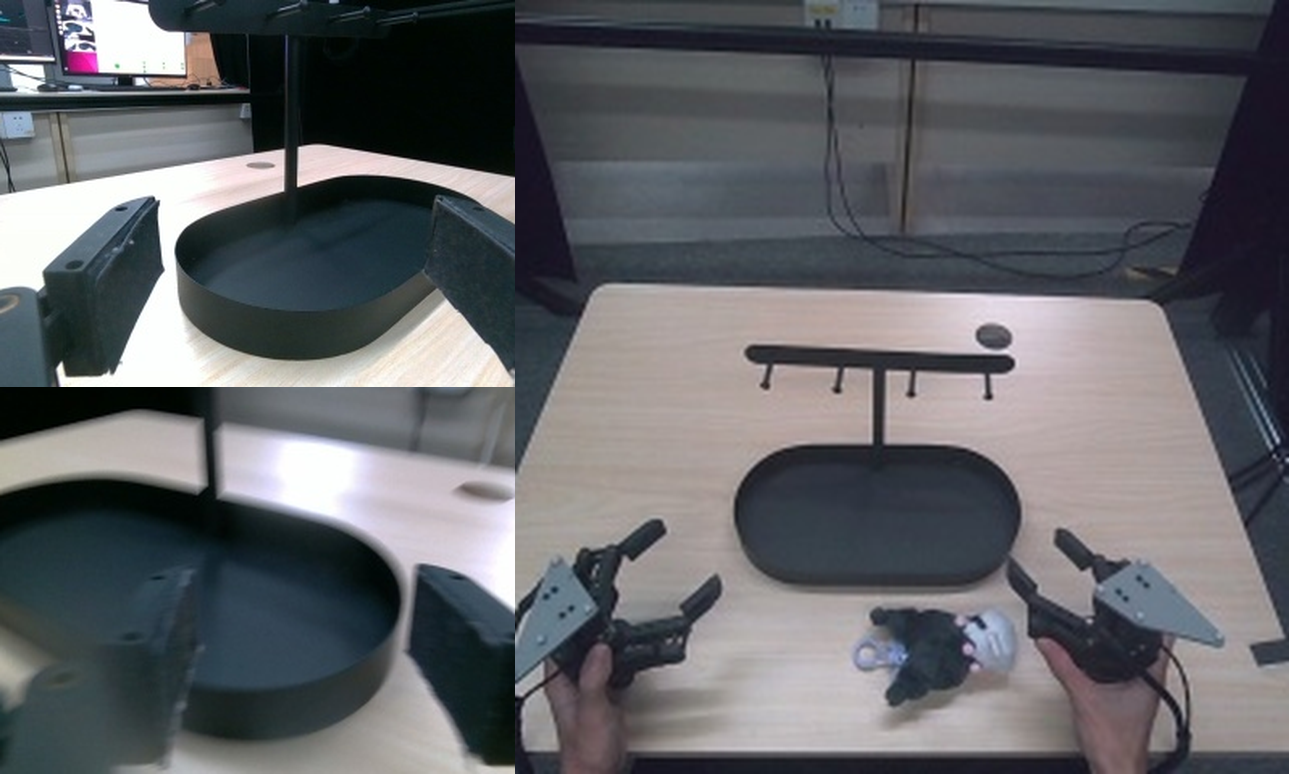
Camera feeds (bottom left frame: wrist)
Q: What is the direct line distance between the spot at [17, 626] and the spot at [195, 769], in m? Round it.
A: I'd say 0.12 m.
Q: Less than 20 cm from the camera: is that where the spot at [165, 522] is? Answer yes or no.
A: no
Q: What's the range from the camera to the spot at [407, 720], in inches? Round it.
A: The camera is 7 in from the spot at [407, 720].
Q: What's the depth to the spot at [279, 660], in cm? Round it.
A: 21 cm.
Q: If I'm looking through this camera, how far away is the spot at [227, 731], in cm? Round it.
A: That's 17 cm.
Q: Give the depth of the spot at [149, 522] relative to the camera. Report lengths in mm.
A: About 344 mm from the camera.
